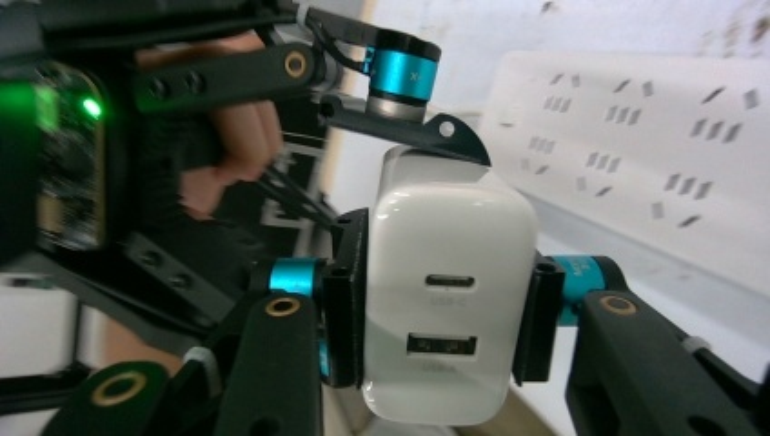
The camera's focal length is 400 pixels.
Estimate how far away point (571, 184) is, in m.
0.217
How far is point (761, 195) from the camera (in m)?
0.151
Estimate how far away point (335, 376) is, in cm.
8.4
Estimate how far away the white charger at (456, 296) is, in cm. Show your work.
Actual size ≈ 3.2 cm
Edges: (367, 276), (523, 311)
Apparent size = √((523 - 367)² + (311 - 276)²) = 160 px
Depth = focal length · actual size / apparent size = 400 · 3.2 / 160 = 8.0 cm
